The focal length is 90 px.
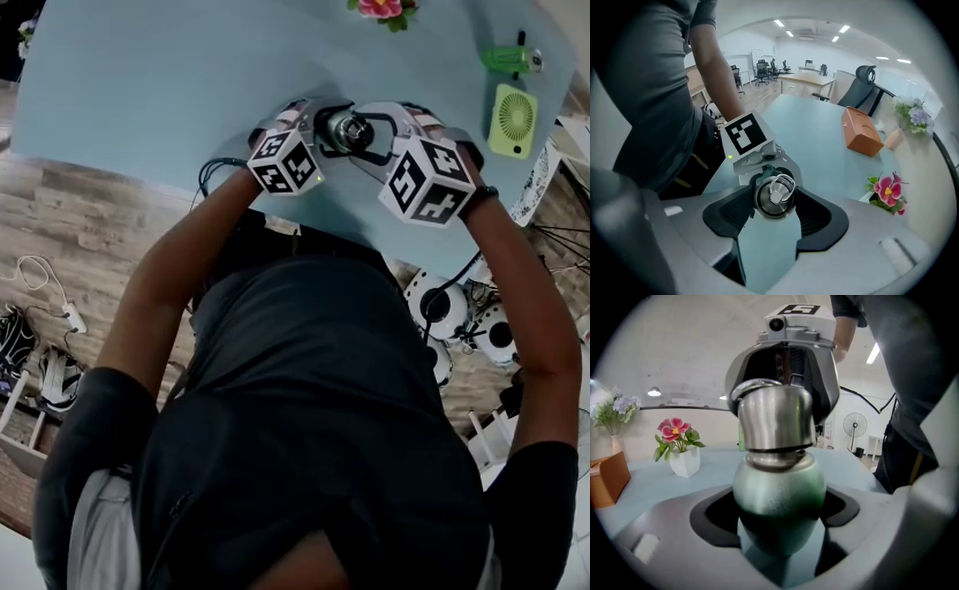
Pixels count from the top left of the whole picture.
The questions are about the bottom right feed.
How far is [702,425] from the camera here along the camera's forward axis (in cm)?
47.0

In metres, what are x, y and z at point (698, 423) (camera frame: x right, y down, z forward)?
(-0.498, -0.117, 0.440)

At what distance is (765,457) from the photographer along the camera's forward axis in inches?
2.77

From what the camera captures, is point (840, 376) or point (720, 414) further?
point (840, 376)

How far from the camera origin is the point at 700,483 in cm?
15.1

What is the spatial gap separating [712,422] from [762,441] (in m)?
0.65

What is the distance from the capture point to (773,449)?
0.217 feet

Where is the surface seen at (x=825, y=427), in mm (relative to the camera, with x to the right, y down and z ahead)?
(1850, -507, 2935)

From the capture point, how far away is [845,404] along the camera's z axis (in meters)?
2.21

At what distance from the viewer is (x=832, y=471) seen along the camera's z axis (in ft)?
0.75

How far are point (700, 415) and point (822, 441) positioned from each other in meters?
3.42

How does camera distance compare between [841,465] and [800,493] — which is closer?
[800,493]

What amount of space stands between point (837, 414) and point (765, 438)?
329.6cm

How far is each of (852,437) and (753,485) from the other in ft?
10.34

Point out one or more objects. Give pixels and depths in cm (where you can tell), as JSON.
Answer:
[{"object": "travel cup", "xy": [779, 497], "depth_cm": 5.9}, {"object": "pale blue table", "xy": [712, 465], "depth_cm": 24.6}, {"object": "small white pot", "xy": [685, 463]}, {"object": "lid", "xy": [774, 419]}]

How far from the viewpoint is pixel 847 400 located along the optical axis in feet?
7.05

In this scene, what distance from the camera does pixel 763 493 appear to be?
61 millimetres

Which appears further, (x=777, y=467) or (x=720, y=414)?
(x=720, y=414)
